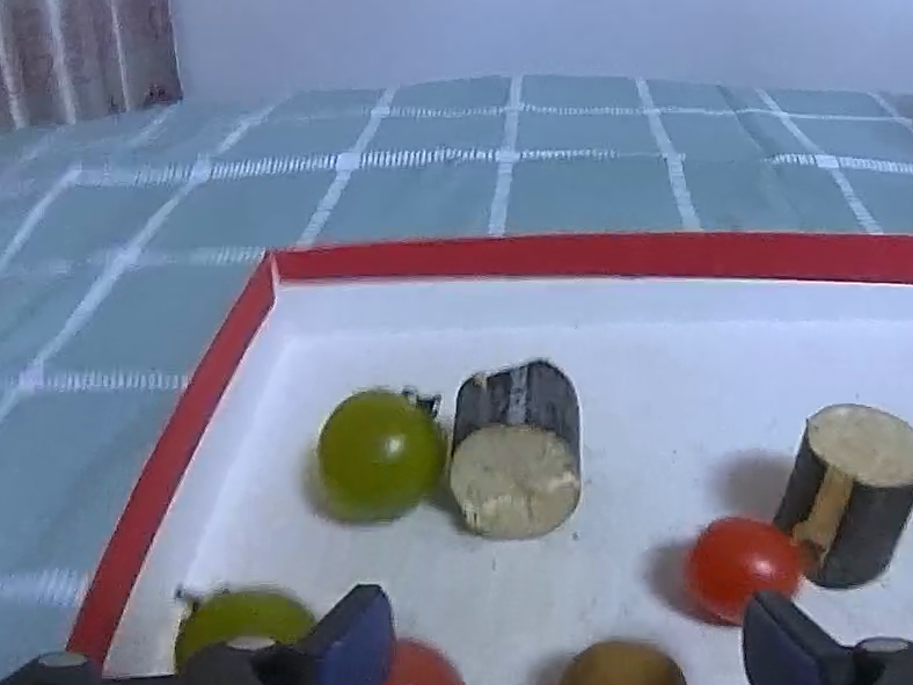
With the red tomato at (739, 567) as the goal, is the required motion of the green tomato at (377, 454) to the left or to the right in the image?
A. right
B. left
A.

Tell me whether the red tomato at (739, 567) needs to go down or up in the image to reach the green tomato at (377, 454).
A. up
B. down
A.

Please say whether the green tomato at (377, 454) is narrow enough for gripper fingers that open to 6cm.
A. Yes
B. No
A.

